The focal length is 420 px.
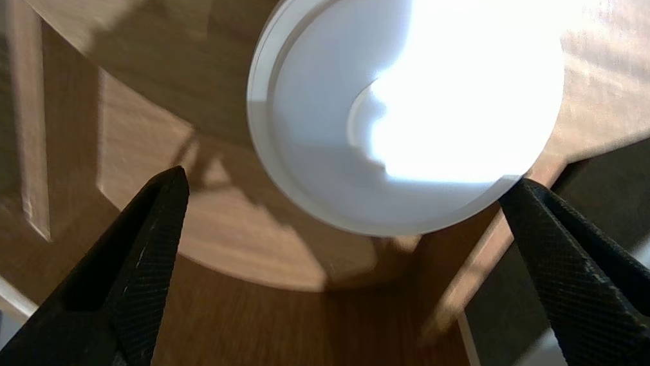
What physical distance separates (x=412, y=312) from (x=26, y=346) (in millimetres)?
273

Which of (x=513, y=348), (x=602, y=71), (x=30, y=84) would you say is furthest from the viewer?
(x=513, y=348)

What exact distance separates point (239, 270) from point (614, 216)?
51.5 cm

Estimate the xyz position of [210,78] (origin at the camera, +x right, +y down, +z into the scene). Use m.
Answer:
(-0.047, -0.042, 0.163)

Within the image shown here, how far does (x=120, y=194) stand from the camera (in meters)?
0.313

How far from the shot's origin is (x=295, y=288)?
0.346 metres

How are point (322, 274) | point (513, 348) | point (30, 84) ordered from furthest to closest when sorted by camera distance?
point (513, 348) → point (322, 274) → point (30, 84)

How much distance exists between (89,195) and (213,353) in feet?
0.485

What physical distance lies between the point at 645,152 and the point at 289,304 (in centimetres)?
53.4

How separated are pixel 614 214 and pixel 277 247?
19.44 inches

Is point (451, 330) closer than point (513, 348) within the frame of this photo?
Yes

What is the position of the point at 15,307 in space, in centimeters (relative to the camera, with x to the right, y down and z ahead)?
(-18.2, 7.3, 22.8)

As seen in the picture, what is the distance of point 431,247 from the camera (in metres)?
0.304

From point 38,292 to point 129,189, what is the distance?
0.098 meters

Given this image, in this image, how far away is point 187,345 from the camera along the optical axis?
0.281m

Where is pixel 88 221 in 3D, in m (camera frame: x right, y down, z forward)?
(-0.174, 0.029, 0.290)

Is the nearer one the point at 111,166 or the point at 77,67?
the point at 77,67

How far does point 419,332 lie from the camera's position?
0.285 meters

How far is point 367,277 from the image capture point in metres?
0.339

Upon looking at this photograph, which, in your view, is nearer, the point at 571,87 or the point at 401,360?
the point at 571,87

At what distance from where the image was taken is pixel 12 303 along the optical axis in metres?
0.227

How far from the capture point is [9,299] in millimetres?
226

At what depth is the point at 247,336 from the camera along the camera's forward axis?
0.302 m
